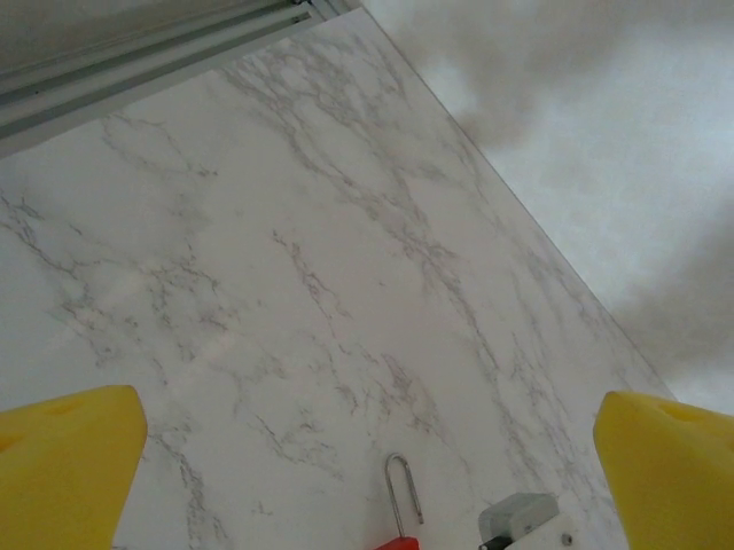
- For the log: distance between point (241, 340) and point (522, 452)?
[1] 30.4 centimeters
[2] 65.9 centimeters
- [1]
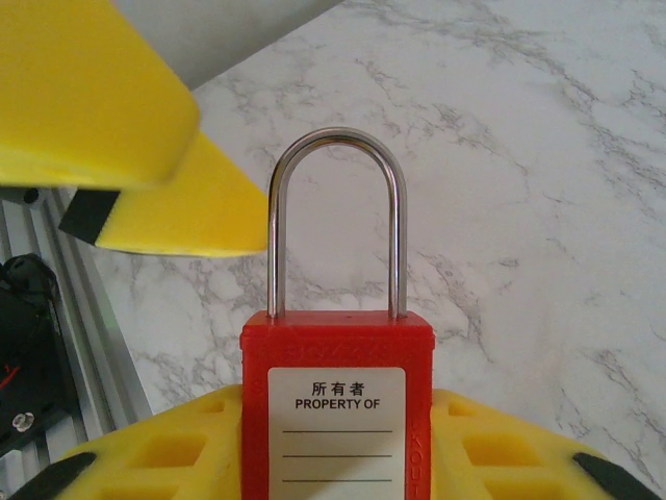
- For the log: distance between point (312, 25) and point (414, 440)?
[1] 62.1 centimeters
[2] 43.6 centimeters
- [1]
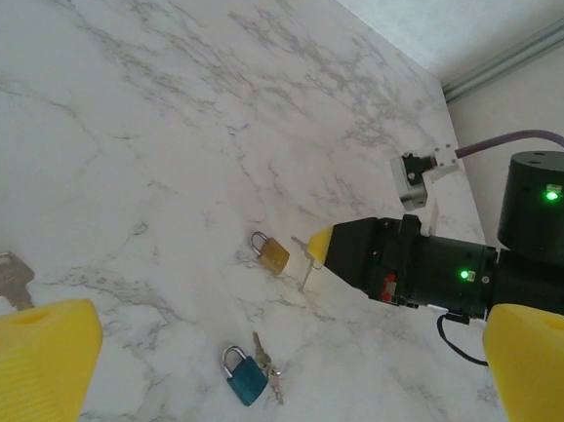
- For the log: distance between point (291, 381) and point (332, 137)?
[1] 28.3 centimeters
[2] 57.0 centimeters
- [1]
